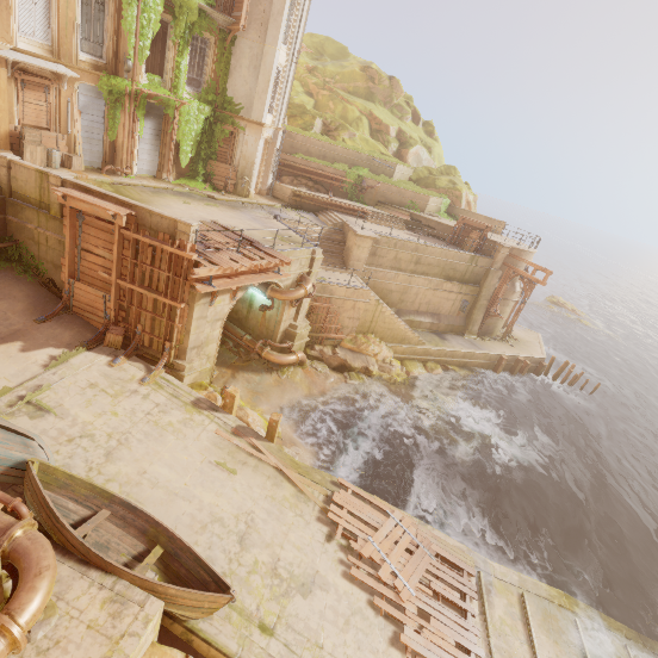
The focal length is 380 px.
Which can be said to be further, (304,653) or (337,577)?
(337,577)

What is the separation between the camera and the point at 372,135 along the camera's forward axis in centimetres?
3568

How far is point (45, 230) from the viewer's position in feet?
44.4

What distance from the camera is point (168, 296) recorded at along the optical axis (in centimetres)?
1293

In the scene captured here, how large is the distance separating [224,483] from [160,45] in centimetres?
2621

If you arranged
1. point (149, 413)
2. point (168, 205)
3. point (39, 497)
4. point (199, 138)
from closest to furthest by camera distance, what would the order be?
point (39, 497)
point (149, 413)
point (168, 205)
point (199, 138)

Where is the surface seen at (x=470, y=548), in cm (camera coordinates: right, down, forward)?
(498, 776, 1420)

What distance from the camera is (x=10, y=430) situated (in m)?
8.68

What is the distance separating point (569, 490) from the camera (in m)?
20.7

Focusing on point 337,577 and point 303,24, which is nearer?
point 337,577

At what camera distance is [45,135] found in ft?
55.4

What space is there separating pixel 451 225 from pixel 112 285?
76.3ft

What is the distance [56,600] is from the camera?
6.97m

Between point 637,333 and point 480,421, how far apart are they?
50590 millimetres

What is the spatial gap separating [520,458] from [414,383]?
6912 millimetres

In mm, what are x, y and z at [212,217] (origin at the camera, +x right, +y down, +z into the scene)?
(-5682, -5465, 18093)

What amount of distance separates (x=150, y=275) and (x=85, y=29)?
13.2 meters

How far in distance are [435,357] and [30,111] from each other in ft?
84.1

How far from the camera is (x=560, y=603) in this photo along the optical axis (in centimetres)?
1357

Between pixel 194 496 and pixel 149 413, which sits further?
pixel 149 413

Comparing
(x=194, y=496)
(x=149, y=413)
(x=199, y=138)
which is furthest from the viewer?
(x=199, y=138)

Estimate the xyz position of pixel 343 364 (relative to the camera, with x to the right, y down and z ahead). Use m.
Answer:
(0.81, 1.95, 21.98)

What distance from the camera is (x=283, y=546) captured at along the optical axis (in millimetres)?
10933
